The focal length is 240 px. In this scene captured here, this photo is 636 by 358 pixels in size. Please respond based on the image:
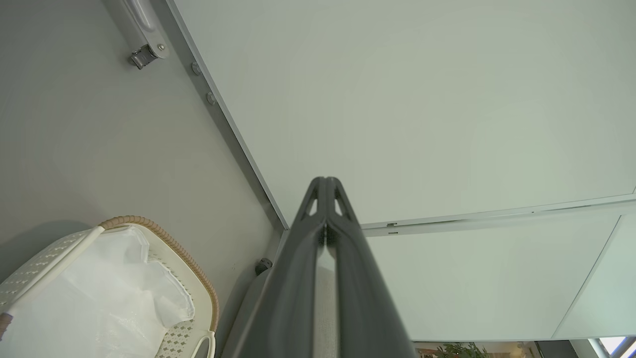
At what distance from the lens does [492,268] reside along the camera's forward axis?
99.5 cm

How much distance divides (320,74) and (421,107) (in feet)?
0.969

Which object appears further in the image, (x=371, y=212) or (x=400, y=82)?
(x=371, y=212)

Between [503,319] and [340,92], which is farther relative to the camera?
[503,319]

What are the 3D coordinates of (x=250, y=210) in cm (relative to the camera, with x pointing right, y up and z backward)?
(-27.7, -8.8, -95.2)

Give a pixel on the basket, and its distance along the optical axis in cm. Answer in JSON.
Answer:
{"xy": [199, 278], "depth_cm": 48.0}

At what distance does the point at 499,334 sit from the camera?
1283 millimetres

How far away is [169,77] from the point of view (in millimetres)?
666

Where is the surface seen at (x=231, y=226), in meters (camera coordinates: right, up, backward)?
(-0.307, -0.132, -0.827)

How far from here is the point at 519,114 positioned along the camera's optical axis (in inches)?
24.91

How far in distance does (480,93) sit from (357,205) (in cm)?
51.1

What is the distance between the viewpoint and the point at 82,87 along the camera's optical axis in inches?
17.67

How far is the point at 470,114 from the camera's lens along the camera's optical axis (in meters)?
0.659

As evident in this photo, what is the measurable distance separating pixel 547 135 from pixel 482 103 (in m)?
0.222

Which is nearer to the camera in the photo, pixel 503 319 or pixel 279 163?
pixel 279 163

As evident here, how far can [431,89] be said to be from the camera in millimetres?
641

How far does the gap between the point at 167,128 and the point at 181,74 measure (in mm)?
198

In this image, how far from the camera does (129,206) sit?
20.13 inches
